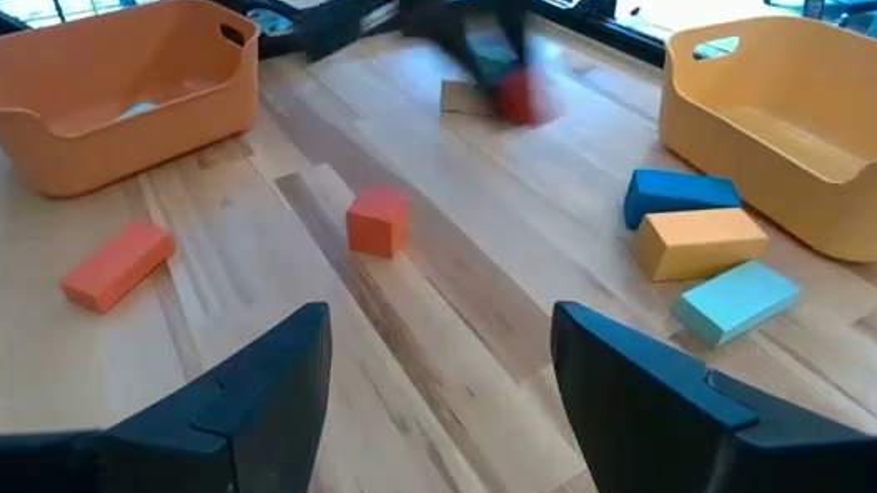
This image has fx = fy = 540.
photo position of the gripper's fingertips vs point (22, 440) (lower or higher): higher
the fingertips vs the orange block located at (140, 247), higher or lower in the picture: lower
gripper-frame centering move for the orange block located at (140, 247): 164 mm to the left / 67 mm down
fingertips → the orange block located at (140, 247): 270 mm
